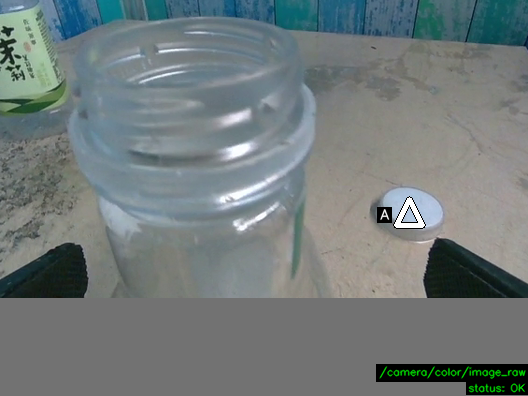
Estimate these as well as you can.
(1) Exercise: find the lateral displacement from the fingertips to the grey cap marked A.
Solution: 98 millimeters right
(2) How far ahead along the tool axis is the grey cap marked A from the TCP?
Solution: 112 millimeters
